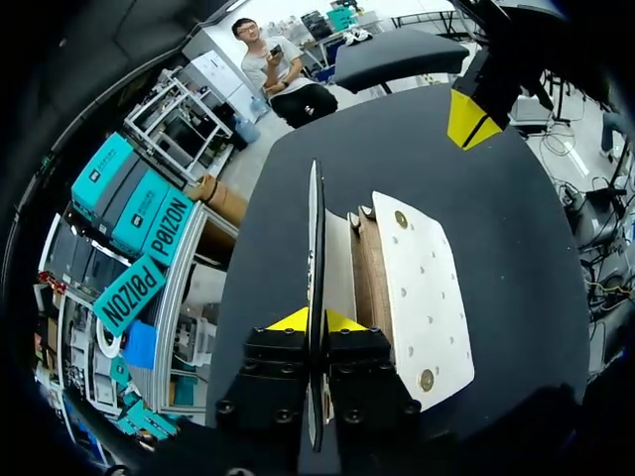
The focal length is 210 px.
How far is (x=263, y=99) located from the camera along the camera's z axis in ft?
12.288

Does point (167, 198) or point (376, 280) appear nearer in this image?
point (376, 280)

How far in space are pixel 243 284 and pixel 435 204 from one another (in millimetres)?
395

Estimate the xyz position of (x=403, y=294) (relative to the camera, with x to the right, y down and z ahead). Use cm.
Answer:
(6.5, 4.4, 14.5)

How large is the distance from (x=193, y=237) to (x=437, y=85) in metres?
1.091

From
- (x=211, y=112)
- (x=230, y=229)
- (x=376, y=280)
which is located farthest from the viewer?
(x=211, y=112)

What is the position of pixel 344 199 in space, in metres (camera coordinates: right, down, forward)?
(0.052, -0.068, 0.388)

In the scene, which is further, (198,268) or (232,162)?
(232,162)

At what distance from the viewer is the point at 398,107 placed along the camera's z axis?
45.1 centimetres

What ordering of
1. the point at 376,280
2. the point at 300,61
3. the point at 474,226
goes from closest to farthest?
the point at 376,280, the point at 474,226, the point at 300,61

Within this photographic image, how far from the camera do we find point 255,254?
1.467 feet

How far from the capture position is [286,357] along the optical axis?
0.074 m

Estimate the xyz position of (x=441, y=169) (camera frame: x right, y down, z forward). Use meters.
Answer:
(0.216, -0.117, 0.308)

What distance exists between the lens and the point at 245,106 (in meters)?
3.494

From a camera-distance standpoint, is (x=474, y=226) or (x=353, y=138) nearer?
(x=474, y=226)

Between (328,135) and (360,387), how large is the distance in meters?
0.582

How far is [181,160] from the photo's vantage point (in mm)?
2328

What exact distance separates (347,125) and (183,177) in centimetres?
248.9

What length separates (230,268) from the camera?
0.473 metres

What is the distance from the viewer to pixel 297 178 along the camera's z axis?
50.4 centimetres

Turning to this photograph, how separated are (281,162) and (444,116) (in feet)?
1.524

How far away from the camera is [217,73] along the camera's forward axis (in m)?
2.877

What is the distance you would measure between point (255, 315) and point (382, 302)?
0.293 m
